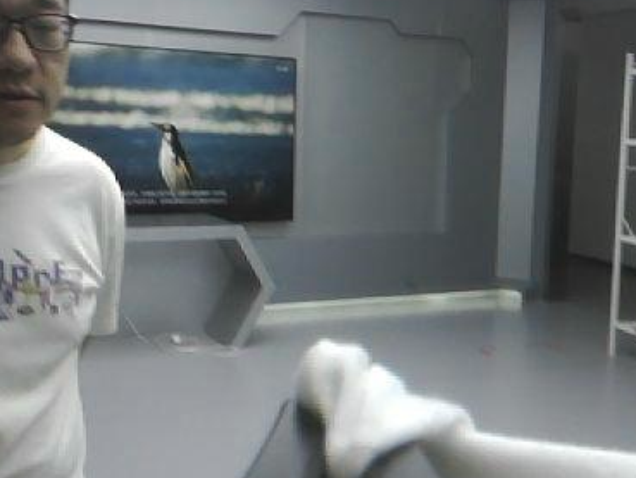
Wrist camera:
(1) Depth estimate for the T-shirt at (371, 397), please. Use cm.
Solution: About 11.2 centimeters from the camera.
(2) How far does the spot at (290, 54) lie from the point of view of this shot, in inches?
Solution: Estimated at 175.5 inches.
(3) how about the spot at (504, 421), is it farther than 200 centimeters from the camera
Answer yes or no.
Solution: yes
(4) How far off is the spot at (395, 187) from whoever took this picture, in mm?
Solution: I'd estimate 4882 millimeters.
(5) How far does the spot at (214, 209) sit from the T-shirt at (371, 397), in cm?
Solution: Estimated: 425.1 centimeters.
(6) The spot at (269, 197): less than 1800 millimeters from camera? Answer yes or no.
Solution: no
